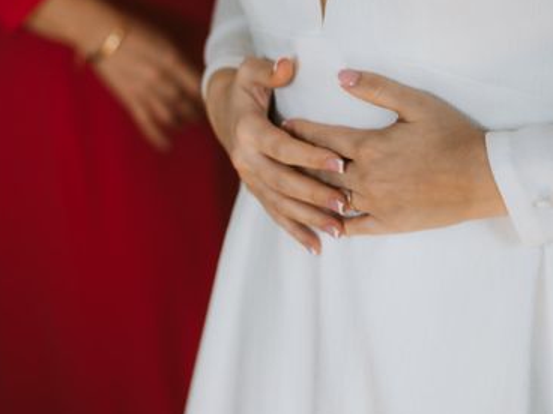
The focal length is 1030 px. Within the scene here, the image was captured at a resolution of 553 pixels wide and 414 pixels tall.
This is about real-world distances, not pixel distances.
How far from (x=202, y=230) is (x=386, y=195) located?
3.06ft

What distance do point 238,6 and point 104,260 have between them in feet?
2.14

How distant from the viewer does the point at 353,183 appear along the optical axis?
0.84 metres

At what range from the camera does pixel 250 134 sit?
2.99 ft

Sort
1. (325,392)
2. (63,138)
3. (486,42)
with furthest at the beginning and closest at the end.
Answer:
1. (63,138)
2. (325,392)
3. (486,42)

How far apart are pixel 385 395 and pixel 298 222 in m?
0.17

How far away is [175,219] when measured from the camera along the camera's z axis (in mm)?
1698

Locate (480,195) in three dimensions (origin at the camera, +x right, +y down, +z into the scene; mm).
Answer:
(157, -9, 783)

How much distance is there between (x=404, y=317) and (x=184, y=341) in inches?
36.4

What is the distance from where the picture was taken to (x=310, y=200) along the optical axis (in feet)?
2.87

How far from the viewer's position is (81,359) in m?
1.72

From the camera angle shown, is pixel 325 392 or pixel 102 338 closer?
pixel 325 392

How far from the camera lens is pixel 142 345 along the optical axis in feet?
5.66

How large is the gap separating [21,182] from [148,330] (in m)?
0.32

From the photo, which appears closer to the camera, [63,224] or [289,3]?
[289,3]

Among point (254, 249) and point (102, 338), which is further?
point (102, 338)

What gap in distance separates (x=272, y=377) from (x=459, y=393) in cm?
20

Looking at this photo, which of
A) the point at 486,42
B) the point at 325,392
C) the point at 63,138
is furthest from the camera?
the point at 63,138

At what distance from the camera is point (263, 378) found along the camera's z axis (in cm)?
100

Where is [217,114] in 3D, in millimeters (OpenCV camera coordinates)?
(-59, -93, 1032)

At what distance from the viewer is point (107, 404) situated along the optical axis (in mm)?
1750

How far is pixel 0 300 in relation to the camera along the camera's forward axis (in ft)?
5.60

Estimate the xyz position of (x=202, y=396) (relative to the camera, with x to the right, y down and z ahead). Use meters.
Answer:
(-0.07, 0.19, 1.04)
